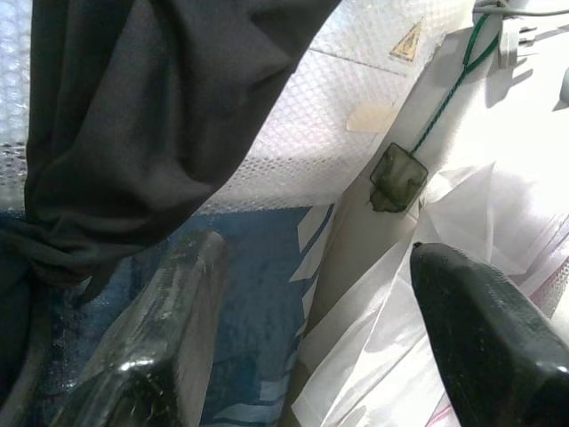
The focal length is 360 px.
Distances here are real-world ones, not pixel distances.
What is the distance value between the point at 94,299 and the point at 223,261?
12.75 inches

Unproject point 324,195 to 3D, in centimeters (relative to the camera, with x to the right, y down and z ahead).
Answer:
(5.0, -2.2, 45.6)

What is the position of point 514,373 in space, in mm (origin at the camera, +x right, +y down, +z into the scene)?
(39, 27, 59)

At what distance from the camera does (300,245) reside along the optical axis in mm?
486

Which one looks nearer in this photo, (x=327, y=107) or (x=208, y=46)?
(x=208, y=46)

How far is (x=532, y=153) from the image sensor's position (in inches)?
15.61

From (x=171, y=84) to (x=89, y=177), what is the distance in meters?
0.075

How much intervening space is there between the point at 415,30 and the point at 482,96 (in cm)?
16.0

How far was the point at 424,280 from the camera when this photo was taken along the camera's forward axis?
91mm

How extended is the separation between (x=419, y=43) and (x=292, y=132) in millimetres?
162

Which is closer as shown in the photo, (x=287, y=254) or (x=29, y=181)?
(x=29, y=181)

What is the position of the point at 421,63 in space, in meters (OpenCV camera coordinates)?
(0.152, -0.164, 0.391)

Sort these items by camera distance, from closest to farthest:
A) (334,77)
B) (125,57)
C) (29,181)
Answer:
(125,57) < (29,181) < (334,77)

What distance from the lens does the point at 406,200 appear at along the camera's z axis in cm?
55.4

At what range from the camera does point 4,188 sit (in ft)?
0.851

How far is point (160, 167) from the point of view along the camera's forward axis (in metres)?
0.225

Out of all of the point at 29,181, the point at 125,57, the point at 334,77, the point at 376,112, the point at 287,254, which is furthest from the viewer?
the point at 287,254

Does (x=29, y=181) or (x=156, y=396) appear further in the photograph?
(x=29, y=181)

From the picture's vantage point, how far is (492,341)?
0.208 ft

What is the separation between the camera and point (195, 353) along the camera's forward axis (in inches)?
2.61

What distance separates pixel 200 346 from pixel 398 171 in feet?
1.752

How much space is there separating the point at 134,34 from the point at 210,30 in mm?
40

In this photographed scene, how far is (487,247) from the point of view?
385 mm
